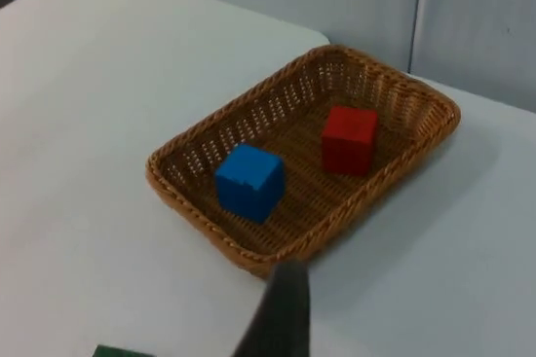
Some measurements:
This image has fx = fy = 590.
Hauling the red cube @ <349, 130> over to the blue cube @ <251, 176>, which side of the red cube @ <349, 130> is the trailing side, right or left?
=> right
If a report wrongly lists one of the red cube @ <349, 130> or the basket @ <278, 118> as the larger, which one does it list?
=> the red cube
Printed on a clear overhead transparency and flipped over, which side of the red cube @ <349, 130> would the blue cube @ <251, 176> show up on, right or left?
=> right
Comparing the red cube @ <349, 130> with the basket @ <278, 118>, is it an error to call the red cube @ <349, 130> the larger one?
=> yes
